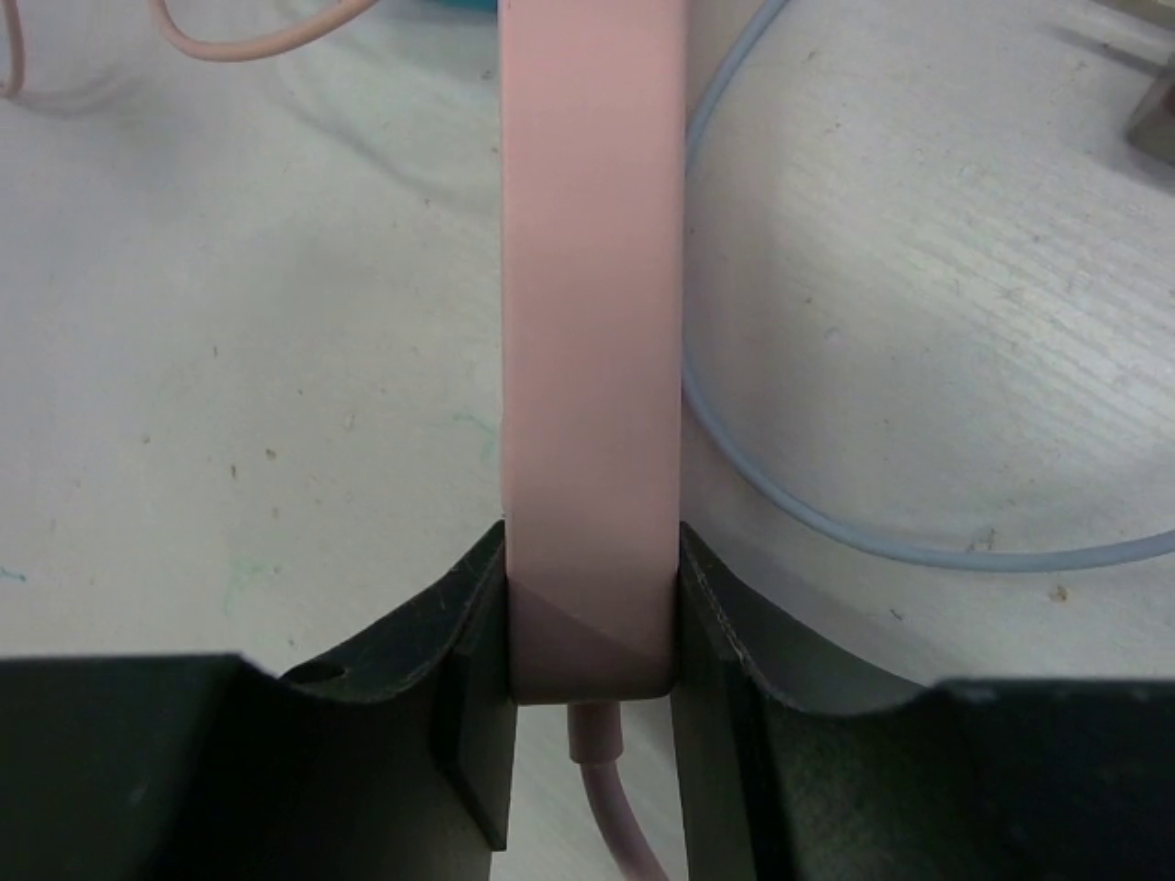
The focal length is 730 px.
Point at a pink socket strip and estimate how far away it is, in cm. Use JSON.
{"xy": [593, 68], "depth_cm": 11.0}
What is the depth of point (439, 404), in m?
0.17
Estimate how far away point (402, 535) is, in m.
0.18
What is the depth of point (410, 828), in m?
0.07
